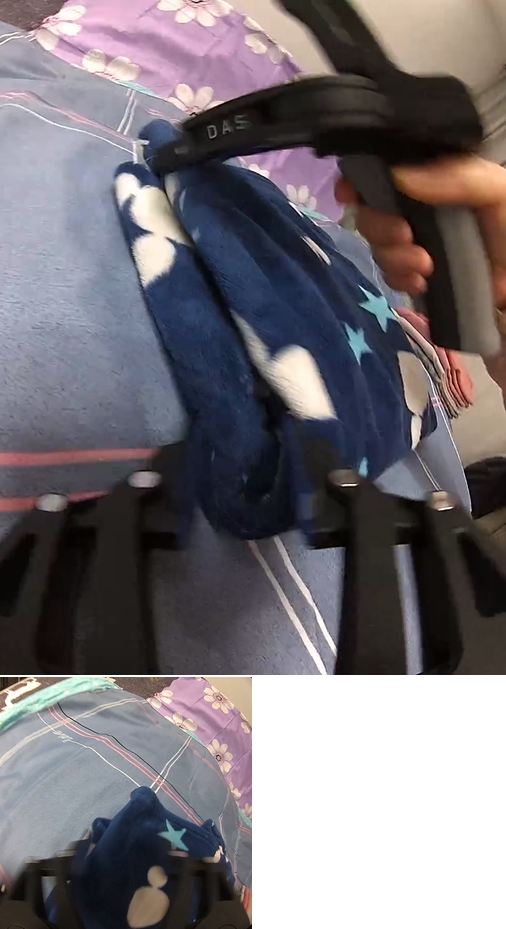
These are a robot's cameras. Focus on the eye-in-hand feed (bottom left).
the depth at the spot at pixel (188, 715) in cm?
about 52 centimetres
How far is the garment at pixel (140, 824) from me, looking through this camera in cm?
about 13 centimetres
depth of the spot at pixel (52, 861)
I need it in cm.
about 6 centimetres
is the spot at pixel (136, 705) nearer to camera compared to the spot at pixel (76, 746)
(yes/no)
no
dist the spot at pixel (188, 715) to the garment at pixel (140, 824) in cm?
about 79 centimetres
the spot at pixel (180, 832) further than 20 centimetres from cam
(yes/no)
no
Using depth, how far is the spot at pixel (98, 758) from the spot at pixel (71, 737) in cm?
about 10 centimetres
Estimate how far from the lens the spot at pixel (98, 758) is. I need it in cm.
about 20 centimetres
